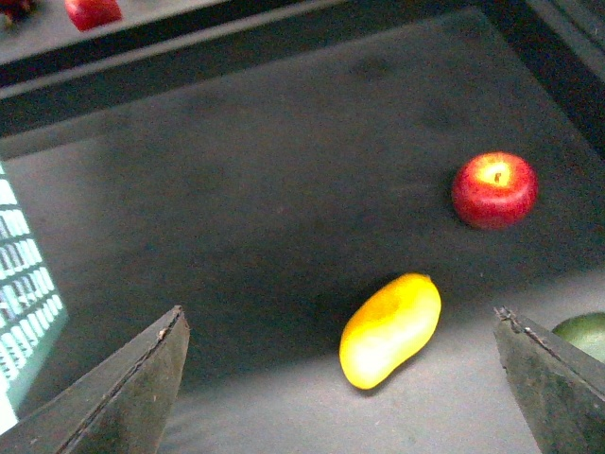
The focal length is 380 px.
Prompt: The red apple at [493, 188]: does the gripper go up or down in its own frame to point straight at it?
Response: down

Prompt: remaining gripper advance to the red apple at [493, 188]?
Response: about 0.275 metres

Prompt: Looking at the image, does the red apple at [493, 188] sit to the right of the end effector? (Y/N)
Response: Y

